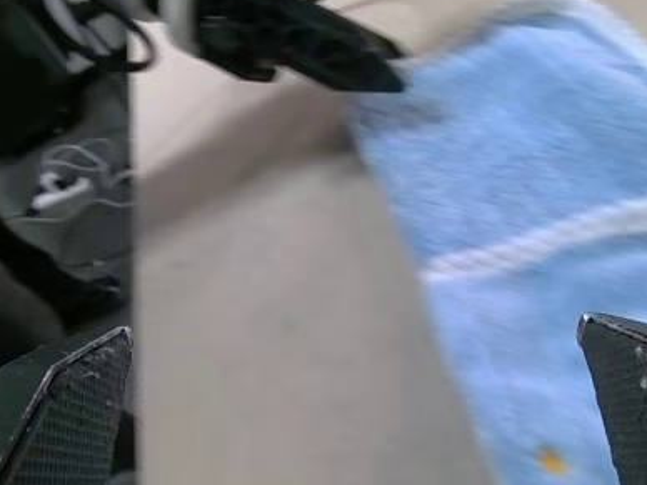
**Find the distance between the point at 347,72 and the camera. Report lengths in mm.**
280 millimeters

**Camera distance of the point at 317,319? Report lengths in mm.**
236 millimeters

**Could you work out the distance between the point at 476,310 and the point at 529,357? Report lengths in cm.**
2.4 centimeters

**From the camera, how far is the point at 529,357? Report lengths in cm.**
18.4 centimeters

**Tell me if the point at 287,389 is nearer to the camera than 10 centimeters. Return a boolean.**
false

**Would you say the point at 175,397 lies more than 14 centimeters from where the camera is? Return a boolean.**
true

